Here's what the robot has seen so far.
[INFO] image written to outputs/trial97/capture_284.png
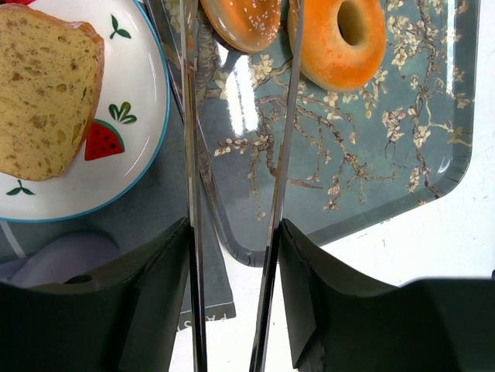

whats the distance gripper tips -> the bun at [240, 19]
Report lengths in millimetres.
153 mm
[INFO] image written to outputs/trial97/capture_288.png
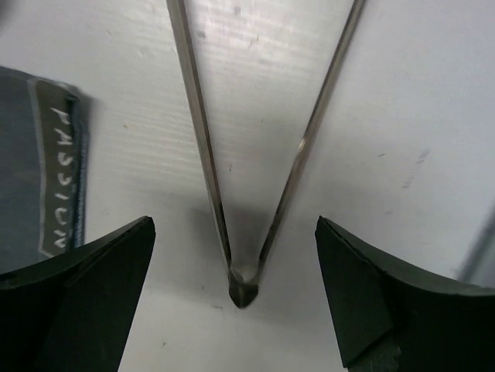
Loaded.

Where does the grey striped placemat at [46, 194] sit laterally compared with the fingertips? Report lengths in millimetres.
left: 115 mm
